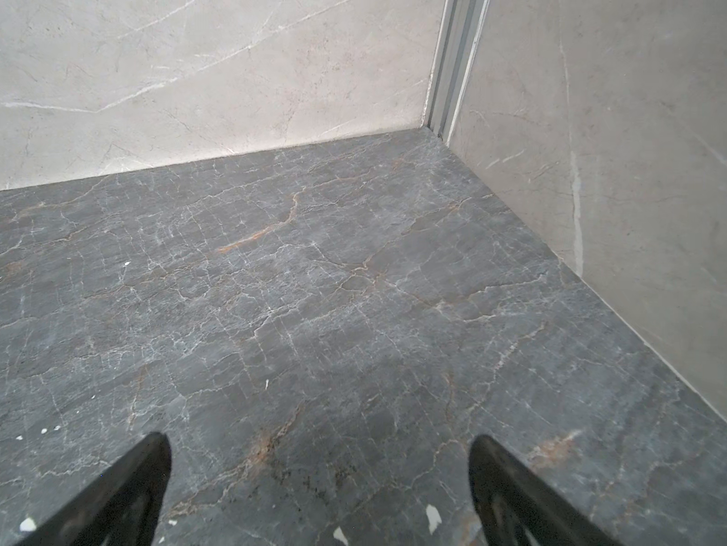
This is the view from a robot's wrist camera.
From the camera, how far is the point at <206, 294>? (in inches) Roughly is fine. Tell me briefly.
Estimated at 9in.

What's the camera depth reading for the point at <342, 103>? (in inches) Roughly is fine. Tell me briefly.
Looks like 17in.

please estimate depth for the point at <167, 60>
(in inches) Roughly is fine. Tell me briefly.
Around 13in.

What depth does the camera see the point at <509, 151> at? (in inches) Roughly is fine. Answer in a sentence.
The depth is 16in.

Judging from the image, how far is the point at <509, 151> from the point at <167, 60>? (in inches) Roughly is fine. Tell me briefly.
Just about 16in.

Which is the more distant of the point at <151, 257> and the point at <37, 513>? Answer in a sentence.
That's the point at <151, 257>.

